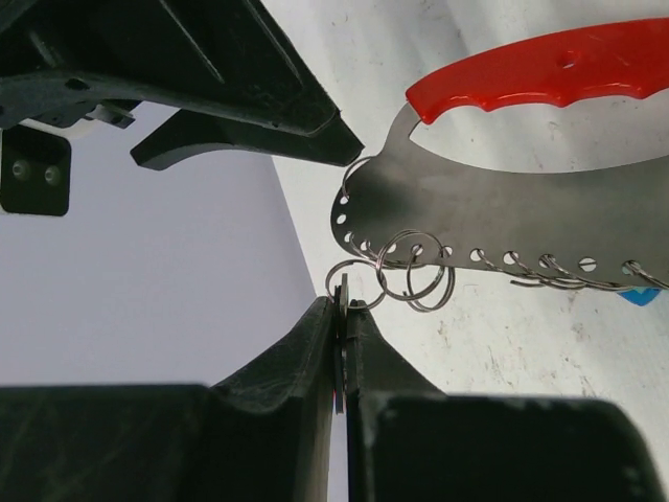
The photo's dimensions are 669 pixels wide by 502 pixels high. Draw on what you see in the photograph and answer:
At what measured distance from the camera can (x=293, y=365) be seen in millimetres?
89

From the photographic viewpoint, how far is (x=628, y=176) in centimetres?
12.6

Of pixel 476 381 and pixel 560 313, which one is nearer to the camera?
pixel 560 313

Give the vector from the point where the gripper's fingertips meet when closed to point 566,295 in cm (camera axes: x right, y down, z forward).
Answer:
(10.7, 0.2, 6.0)

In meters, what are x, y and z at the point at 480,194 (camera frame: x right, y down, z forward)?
(0.048, -0.019, 0.147)

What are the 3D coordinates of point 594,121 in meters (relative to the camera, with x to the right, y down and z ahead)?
(0.103, -0.051, 0.173)

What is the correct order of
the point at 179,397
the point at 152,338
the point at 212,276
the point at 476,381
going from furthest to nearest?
the point at 212,276
the point at 152,338
the point at 476,381
the point at 179,397

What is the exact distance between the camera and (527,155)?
212 millimetres

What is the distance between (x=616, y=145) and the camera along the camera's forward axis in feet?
0.546

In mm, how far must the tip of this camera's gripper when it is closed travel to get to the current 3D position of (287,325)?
556

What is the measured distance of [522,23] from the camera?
0.195 m

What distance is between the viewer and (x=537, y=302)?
229 mm

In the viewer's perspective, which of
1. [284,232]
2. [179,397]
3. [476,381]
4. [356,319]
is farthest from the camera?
[284,232]

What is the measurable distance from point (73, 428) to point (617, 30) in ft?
0.554

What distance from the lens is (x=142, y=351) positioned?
62.7 centimetres

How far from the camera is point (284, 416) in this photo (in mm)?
53

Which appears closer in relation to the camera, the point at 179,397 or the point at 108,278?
the point at 179,397

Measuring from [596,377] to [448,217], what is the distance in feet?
0.402

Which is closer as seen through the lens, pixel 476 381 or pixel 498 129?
pixel 498 129

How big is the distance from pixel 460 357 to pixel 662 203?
0.219 meters

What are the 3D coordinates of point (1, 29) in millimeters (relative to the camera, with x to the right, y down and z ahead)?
(-101, -67, 142)

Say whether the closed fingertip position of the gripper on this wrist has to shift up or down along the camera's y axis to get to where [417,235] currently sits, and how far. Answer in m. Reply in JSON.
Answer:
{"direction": "up", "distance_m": 0.024}

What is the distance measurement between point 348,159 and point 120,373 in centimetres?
53.2

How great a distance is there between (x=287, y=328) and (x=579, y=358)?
51.9 cm

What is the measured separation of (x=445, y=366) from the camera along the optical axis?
1.137 feet

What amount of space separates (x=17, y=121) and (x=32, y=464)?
17.2 centimetres

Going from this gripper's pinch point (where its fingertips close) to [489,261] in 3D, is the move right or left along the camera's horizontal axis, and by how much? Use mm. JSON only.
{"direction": "right", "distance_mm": 45}
